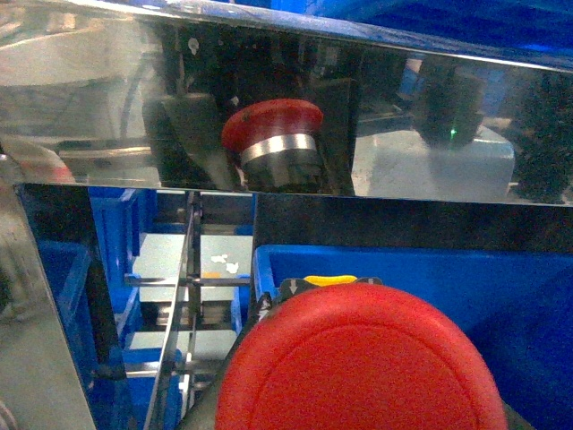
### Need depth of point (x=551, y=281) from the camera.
50.7 centimeters

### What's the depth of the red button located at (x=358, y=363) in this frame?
5.9 centimeters

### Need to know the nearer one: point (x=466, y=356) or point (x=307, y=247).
Point (x=466, y=356)

